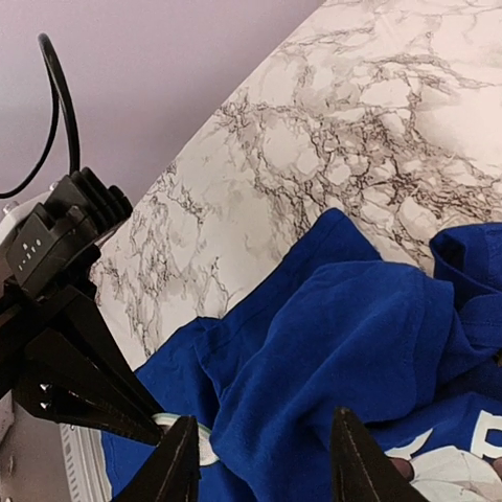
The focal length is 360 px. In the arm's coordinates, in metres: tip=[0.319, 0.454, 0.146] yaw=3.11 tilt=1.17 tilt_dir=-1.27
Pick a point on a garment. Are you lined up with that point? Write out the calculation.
Garment: at (354, 329)
Going straight down, the gripper lands at: (327, 437)
Gap right in the image ≈ 0.012 m
Gap up in the image ≈ 0.044 m
Image right, in the arm's axes = (cos(yaw), sin(yaw)) = (cos(3.11), sin(3.11)) = (-1.000, 0.032)
Image up, in the arm's axes = (-sin(yaw), cos(yaw)) = (-0.032, -1.000)
Move = gap right × image right + gap up × image up = 0.012 × (-1.000, 0.032) + 0.044 × (-0.032, -1.000) = (-0.013, -0.044) m
New position = tip + move = (0.319, 0.454) + (-0.013, -0.044) = (0.306, 0.410) m
Distance to move = √((-0.013)² + (-0.044)²) = 0.046 m
Lined up (within 0.02 m)? 0.046 ≥ 0.02, so no
